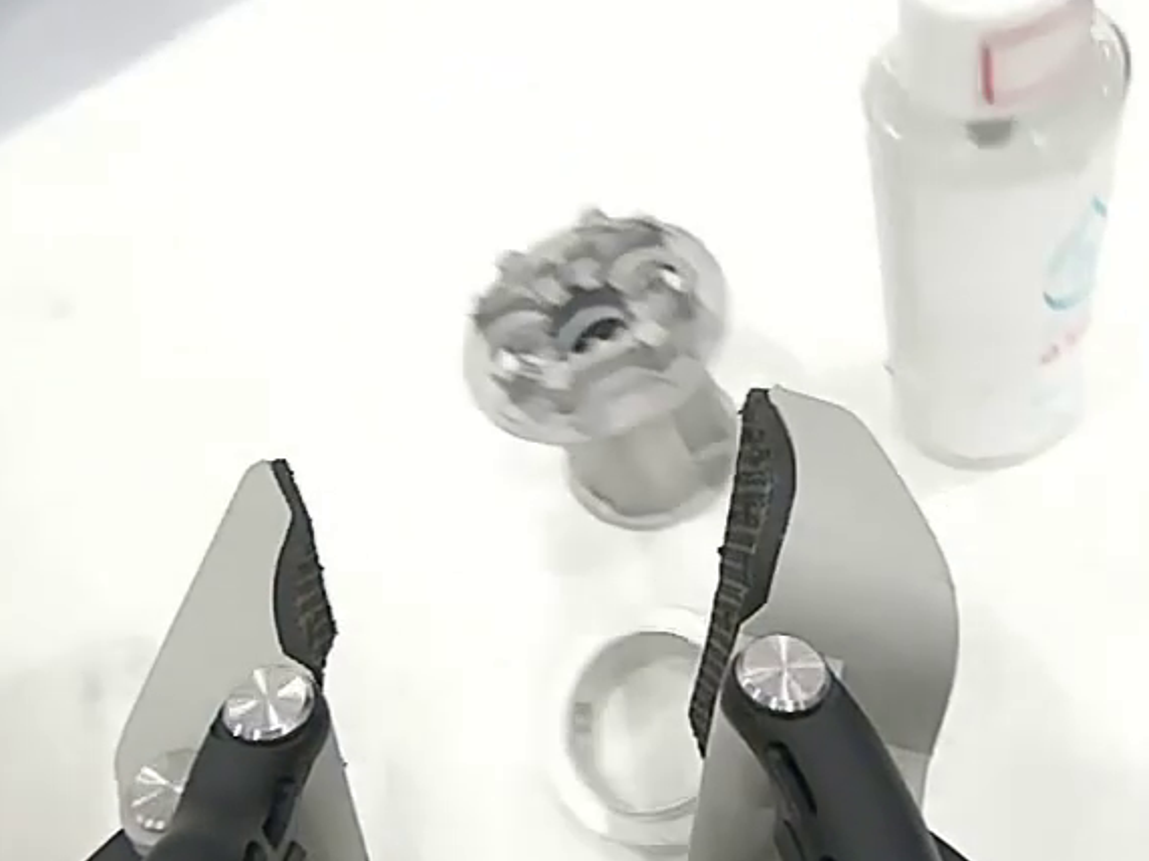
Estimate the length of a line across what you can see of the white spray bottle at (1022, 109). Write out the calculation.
Actual size ≈ 3.8 cm
Edge pixels: (866, 87), (1119, 124)
Size in the image = √((1119 − 866)² + (124 − 87)²) = 256 px
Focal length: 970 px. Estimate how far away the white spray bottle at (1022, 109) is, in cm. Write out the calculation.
Distance from the camera = focal length × actual size ÷ size in the image = 970 × 3.8 ÷ 256 = 14.4 cm
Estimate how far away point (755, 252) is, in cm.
26.5
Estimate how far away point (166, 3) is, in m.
1.933
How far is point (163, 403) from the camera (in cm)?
31.7
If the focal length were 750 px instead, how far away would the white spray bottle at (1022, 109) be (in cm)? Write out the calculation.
Distance from the camera = focal length × actual size ÷ size in the image = 750 × 3.8 ÷ 256 = 11.1 cm
